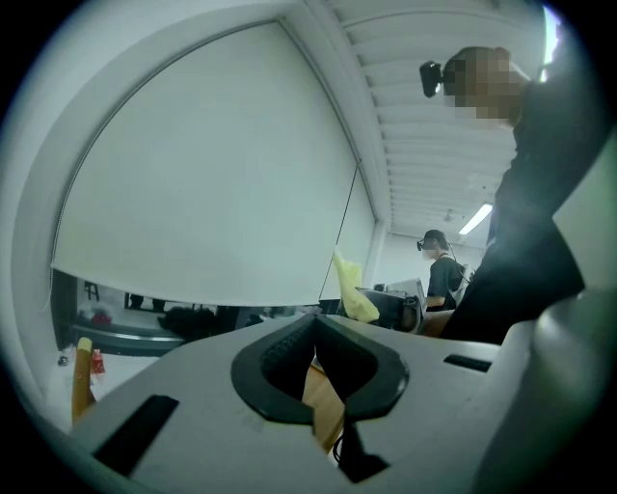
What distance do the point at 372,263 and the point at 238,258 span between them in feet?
9.44

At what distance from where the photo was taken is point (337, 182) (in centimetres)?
135.8

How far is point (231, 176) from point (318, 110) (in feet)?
3.17

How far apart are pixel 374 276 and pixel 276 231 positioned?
2.71 metres

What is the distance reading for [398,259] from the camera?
11.992 ft

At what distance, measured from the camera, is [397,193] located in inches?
98.48

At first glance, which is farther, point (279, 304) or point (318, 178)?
point (318, 178)

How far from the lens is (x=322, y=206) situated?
1186 millimetres

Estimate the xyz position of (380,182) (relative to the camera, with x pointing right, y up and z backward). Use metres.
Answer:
(1.092, 0.993, -2.092)

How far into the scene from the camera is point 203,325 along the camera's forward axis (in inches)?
25.83

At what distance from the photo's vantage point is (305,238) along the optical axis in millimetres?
1057

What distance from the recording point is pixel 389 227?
368.1 centimetres

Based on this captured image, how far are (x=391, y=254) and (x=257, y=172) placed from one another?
401.4 cm

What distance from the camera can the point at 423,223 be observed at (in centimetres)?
308.8

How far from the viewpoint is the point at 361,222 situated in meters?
2.18

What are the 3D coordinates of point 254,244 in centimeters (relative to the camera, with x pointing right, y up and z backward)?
(-29.2, 0.3, -70.8)

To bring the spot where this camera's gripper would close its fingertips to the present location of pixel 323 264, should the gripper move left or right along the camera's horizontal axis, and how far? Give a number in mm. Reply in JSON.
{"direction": "right", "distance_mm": 103}

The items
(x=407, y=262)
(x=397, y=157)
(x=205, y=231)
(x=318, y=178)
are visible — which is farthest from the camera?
(x=407, y=262)

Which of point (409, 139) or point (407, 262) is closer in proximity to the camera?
point (409, 139)

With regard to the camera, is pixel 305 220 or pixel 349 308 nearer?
pixel 349 308

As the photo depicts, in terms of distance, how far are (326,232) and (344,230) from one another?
44.6cm

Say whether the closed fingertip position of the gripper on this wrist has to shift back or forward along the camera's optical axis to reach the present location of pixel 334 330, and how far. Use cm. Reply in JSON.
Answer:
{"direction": "back", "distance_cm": 2.4}

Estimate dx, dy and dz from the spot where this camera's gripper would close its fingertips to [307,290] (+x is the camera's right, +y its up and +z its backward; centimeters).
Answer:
(-4.7, -33.0, -107.5)

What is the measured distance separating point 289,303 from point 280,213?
0.64m

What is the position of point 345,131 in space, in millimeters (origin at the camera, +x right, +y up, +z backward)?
(367, 1231, -1323)

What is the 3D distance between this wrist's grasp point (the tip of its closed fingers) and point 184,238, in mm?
587

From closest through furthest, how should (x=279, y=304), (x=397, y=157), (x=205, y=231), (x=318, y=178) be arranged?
(x=205, y=231)
(x=279, y=304)
(x=318, y=178)
(x=397, y=157)
